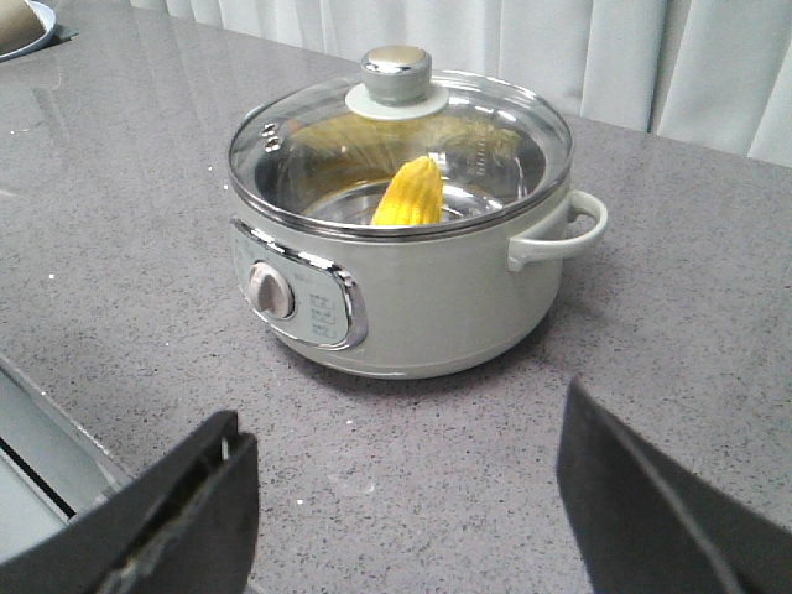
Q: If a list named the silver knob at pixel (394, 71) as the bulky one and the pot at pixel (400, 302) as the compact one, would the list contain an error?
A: yes
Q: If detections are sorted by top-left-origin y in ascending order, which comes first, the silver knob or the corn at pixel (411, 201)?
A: the silver knob
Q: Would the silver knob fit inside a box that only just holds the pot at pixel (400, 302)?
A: yes
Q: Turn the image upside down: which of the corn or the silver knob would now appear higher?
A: the corn
